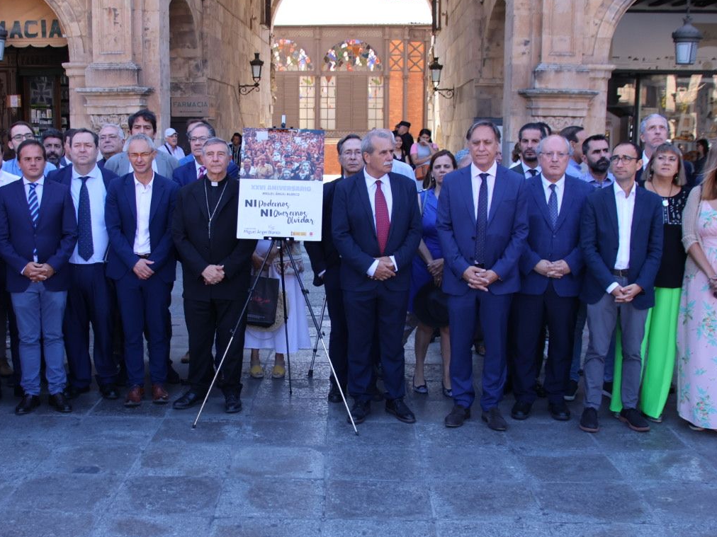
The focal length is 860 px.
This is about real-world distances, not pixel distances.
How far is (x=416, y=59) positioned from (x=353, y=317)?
30.9 metres

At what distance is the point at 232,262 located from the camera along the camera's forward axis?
226 inches

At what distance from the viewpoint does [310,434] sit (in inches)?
213

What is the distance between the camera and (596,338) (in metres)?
5.72

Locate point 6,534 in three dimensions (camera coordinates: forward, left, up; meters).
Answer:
(3.96, 1.66, -1.26)

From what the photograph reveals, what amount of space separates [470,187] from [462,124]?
12.6m

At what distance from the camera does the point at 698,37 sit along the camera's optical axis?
12.6 metres

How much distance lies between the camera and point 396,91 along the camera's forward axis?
115ft

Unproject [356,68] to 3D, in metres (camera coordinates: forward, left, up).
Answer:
(34.90, 0.09, 8.14)

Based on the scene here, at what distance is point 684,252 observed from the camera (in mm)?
5723

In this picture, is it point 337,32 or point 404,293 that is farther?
point 337,32

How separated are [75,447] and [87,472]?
17.3 inches

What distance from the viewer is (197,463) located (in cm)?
487

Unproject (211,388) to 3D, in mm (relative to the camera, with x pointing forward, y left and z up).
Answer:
(5653, 977, -795)

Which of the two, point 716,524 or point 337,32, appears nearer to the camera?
point 716,524

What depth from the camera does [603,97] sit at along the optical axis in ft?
41.2

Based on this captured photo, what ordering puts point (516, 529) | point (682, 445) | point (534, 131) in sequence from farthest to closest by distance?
point (534, 131), point (682, 445), point (516, 529)

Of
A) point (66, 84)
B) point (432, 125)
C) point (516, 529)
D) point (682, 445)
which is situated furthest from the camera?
point (432, 125)

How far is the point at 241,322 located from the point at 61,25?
8.86 meters

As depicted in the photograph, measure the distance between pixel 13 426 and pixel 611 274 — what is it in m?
3.97

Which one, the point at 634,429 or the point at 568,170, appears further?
the point at 568,170

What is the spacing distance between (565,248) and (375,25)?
3037 cm

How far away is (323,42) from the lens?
114ft
